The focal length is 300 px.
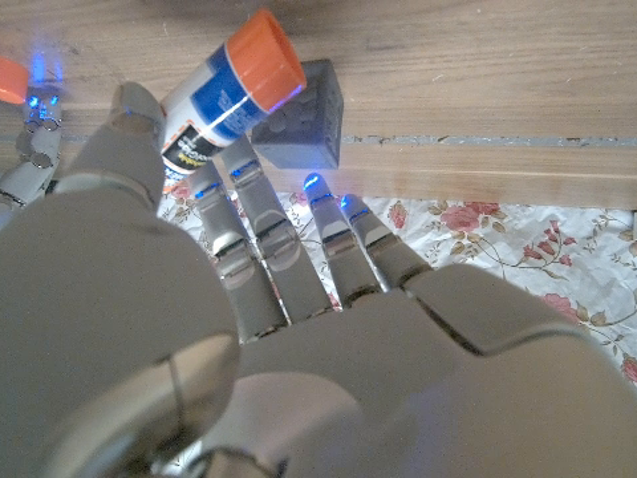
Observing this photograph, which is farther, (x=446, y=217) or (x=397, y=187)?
(x=446, y=217)

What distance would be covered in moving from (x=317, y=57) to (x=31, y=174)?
0.259m

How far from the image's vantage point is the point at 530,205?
526 mm

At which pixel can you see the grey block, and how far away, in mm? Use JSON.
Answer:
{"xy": [313, 101], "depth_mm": 202}

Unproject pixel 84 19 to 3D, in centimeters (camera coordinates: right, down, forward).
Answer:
(-14.6, -12.6, 18.2)

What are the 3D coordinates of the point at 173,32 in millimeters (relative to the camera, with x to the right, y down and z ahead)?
(-92, -120, 187)

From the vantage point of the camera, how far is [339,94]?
231 mm

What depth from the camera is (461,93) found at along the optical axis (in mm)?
227

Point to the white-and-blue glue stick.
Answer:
[224,94]

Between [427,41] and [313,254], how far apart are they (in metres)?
0.431

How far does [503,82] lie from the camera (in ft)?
0.691

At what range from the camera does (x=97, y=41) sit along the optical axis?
20.1cm

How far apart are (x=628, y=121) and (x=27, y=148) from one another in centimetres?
49.4

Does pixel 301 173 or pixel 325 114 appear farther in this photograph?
pixel 301 173

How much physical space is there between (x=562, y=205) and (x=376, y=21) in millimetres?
504

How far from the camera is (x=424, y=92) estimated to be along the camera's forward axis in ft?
0.752

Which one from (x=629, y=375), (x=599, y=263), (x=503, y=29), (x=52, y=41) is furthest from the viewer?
(x=599, y=263)

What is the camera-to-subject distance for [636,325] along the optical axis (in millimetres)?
471

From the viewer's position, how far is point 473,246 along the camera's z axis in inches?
20.49
